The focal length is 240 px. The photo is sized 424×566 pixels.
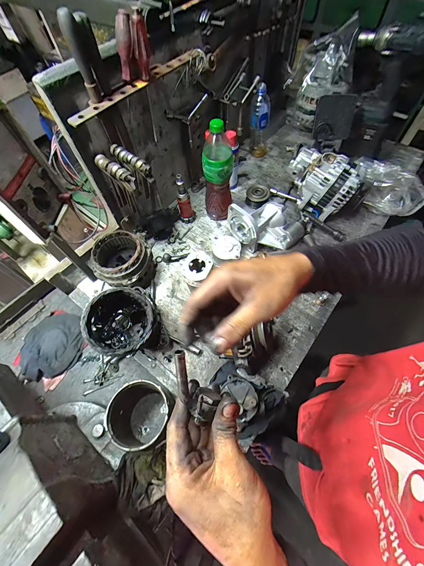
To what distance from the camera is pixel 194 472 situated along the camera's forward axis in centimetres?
20.5

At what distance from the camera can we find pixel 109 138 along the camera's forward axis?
0.504 meters

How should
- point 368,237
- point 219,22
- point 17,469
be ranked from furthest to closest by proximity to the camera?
point 368,237
point 219,22
point 17,469

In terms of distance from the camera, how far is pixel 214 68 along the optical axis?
587 mm

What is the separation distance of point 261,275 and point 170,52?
0.583 m

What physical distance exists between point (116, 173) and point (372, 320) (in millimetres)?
1186

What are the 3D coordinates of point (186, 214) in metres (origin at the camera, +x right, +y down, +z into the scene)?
(-0.078, -0.207, 0.725)

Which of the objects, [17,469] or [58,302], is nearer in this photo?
[17,469]

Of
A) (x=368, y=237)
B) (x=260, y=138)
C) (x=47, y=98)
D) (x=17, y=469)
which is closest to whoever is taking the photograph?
(x=17, y=469)

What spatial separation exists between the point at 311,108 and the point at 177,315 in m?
0.884

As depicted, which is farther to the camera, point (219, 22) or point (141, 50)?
point (219, 22)

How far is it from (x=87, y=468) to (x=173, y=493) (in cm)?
30.1

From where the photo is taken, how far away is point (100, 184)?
0.556 metres

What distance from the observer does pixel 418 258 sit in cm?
29.0

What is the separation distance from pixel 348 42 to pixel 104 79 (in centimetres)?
74.4

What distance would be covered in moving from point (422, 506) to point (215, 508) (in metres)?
0.188

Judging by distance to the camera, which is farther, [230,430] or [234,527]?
[230,430]

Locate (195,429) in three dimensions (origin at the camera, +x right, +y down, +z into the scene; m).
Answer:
(-0.017, 0.150, 0.244)

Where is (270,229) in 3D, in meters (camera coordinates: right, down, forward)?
(0.160, -0.144, 0.646)

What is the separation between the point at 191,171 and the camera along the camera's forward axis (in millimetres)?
788

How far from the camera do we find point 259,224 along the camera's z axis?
621 millimetres

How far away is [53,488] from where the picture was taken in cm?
26.9

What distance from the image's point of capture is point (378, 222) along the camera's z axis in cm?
72.3
